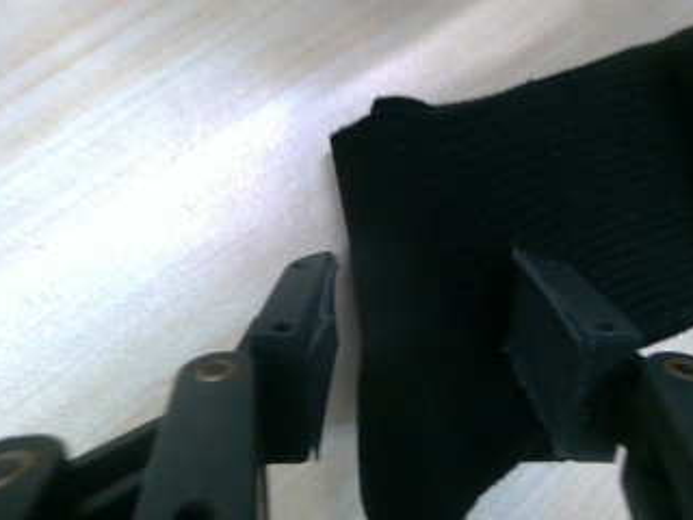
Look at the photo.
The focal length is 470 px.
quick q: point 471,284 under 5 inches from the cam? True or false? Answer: True
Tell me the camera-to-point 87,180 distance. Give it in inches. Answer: Maybe 4.6 inches.
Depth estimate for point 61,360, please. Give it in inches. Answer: Estimated at 4.5 inches.
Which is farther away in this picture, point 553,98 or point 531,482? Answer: It would be point 531,482.
